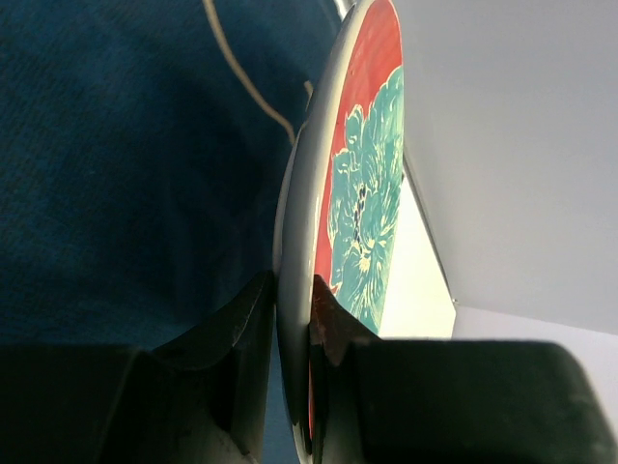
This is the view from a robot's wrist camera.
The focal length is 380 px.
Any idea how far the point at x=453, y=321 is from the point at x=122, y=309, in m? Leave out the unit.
0.941
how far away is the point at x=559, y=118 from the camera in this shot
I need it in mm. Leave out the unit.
378
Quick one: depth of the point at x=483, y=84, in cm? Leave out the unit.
37.6
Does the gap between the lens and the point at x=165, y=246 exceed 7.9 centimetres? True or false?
True.
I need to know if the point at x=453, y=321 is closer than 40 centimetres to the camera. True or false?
False.
